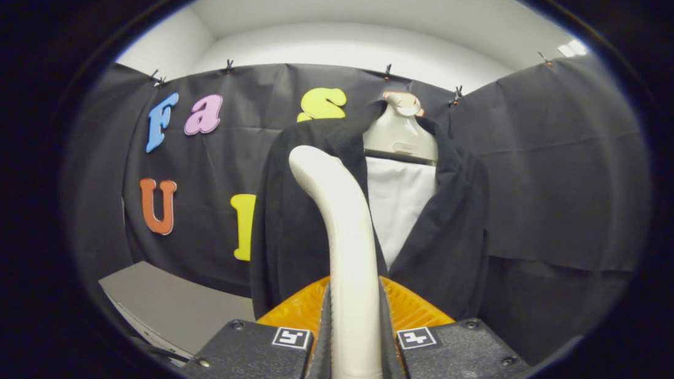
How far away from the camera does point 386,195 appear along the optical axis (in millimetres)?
270

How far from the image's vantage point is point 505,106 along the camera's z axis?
1.426 ft

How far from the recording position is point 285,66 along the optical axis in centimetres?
73.1

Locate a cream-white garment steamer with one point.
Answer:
(343, 232)

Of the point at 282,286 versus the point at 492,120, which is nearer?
the point at 282,286

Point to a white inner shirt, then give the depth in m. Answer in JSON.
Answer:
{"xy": [398, 207], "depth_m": 0.268}

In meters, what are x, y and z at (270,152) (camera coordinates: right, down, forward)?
(-0.107, -0.068, 0.301)

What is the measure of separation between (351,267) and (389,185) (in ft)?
0.629

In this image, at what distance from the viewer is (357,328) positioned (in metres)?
0.076

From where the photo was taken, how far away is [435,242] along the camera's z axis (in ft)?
0.823

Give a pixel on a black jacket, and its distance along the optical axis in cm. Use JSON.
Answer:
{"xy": [452, 232], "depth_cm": 25.8}

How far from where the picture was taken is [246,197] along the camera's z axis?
70.6cm

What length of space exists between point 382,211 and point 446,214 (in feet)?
0.312

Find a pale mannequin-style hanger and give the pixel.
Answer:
[400,130]

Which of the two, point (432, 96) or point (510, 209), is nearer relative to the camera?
point (510, 209)

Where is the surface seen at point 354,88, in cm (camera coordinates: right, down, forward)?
(6.2, -50.9, 76.1)

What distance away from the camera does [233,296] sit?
1.411 ft

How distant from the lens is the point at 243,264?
27.51 inches

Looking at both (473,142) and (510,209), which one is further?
(473,142)

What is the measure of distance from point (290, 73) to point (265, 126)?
1.051 feet

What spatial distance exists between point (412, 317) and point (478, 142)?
0.762m
